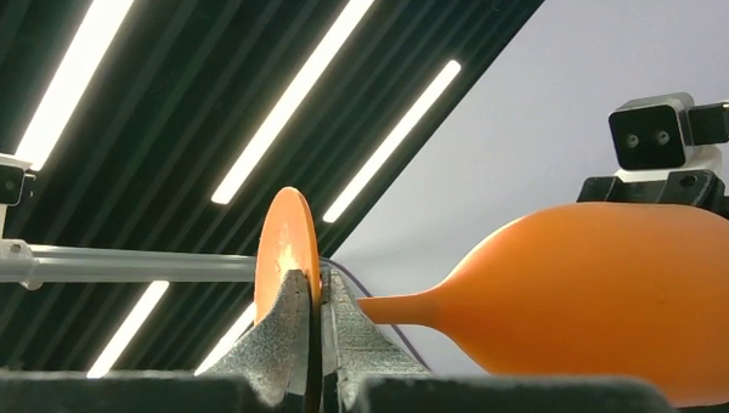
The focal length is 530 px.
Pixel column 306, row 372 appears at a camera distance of 3.1 inches.
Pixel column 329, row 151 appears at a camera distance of 103.4 inches.
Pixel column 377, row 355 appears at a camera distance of 3.4 inches.
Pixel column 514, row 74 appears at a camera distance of 34.0 inches.
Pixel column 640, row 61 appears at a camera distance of 30.5 inches.
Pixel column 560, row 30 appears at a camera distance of 32.8 inches.
